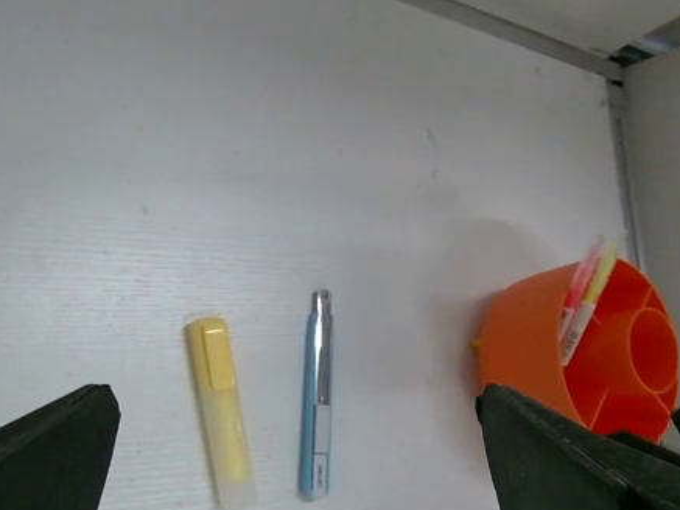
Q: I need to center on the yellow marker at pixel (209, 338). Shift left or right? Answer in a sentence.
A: To reach the yellow marker at pixel (209, 338), the hand has to go left.
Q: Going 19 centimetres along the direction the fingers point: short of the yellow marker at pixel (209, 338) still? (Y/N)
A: N.
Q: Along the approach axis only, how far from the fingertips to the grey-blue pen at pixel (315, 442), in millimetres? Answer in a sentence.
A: In the pointing direction, the distance still to close between the jaws and the grey-blue pen at pixel (315, 442) is 114 millimetres.
